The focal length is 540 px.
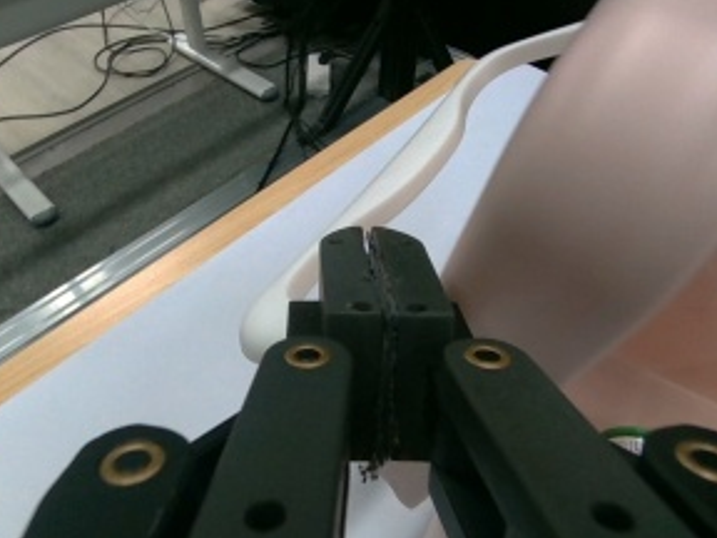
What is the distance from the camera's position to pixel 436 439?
0.084m

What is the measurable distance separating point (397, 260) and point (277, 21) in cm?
228.2

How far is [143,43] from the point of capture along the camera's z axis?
77.52 inches

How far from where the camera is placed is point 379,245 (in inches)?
4.63

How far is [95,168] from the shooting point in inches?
59.52

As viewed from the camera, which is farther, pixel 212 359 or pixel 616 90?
pixel 212 359

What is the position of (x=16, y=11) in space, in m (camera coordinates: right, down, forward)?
(-0.907, -0.684, 1.392)

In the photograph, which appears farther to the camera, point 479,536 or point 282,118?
point 282,118

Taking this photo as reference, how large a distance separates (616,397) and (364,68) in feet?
4.494

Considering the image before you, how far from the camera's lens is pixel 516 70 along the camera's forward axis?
60.9cm

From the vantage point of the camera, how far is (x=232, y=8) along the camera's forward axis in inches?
86.44

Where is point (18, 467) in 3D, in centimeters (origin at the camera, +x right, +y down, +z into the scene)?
(-20.3, 11.8, 30.8)

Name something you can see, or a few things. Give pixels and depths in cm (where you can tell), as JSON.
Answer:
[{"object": "lid", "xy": [651, 170], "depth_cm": 10.2}, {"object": "white handle", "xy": [399, 170]}]

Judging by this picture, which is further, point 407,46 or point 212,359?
point 407,46

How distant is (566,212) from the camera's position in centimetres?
11.1

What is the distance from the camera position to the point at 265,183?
1.505 meters

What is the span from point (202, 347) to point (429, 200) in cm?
22.6

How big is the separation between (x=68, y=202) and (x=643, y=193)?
5.122 feet
